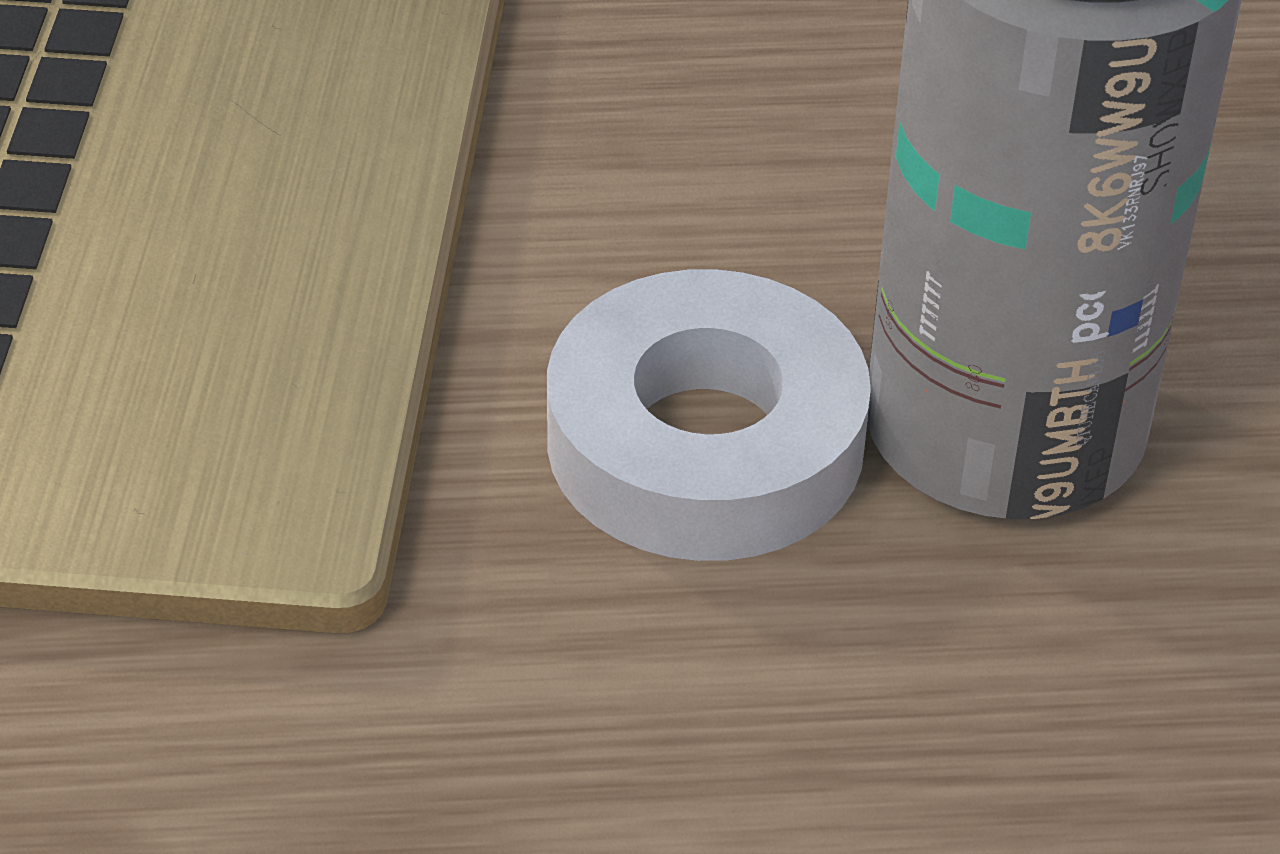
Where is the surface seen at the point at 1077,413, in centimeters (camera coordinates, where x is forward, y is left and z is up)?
(57.5, -8.9, 0.3)

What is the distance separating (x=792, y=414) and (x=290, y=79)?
166mm

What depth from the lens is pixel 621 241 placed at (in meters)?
0.66

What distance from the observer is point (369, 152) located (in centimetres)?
66.6

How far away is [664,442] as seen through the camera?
0.59 meters

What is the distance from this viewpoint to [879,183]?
2.228 ft

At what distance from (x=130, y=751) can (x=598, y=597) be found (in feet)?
0.33

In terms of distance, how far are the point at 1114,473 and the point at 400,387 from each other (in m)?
0.15

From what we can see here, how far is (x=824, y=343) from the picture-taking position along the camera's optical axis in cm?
61.4

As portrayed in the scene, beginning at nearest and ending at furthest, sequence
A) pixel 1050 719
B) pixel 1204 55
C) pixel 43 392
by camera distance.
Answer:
pixel 1204 55 < pixel 1050 719 < pixel 43 392

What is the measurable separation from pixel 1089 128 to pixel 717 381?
0.442ft

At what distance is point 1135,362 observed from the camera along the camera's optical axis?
57.3 centimetres

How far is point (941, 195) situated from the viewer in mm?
545

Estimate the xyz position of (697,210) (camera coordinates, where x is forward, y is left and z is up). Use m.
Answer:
(0.671, -0.014, 0.051)

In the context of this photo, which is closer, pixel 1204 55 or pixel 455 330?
pixel 1204 55

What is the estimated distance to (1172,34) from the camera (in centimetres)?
50.7

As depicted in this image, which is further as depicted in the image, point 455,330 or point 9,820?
point 455,330

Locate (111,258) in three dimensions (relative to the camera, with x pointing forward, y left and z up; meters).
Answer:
(0.639, 0.119, 0.038)

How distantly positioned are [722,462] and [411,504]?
69 millimetres

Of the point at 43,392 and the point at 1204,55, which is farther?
the point at 43,392

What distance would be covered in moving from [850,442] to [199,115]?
0.611 ft

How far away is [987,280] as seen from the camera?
0.55 m

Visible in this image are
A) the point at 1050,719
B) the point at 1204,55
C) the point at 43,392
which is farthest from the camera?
the point at 43,392
